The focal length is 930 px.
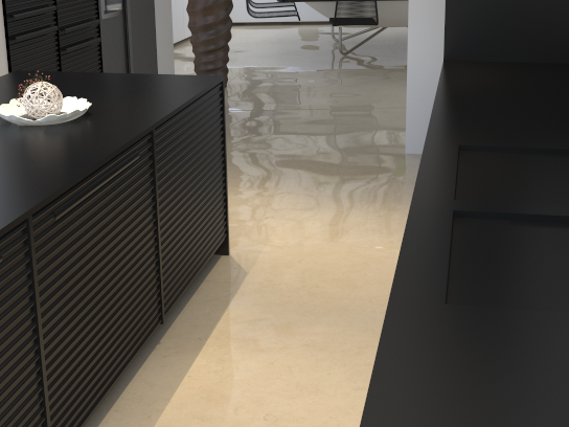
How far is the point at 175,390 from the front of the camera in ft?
10.5

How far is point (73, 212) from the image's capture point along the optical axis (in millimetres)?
2652

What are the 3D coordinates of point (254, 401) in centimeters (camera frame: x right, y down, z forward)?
(-10, 62, 314)

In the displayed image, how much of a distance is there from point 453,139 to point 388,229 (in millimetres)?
1738

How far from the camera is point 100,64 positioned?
6277 millimetres

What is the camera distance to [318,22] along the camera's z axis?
12619 millimetres

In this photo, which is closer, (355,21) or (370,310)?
(370,310)

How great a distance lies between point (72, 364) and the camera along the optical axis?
2713mm

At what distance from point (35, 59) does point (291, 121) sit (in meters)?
2.21

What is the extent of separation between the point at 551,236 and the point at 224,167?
89.4 inches

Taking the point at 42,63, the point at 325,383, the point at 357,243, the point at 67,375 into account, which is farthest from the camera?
the point at 42,63

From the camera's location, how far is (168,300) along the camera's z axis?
3563 millimetres

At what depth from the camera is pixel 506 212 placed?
90.5 inches

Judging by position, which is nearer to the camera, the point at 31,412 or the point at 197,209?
the point at 31,412

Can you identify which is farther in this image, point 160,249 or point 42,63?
point 42,63

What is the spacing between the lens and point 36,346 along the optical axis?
248 cm

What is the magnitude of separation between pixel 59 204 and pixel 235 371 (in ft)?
3.50

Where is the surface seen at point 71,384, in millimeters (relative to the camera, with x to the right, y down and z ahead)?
(-614, 492, 2720)

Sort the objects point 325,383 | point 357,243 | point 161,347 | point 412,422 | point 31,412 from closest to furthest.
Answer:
point 412,422 < point 31,412 < point 325,383 < point 161,347 < point 357,243

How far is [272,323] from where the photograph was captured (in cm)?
370

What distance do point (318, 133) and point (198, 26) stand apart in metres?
1.97

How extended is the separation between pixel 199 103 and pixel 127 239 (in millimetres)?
914

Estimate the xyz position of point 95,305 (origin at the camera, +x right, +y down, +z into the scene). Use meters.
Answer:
(-0.58, 0.28, 2.86)
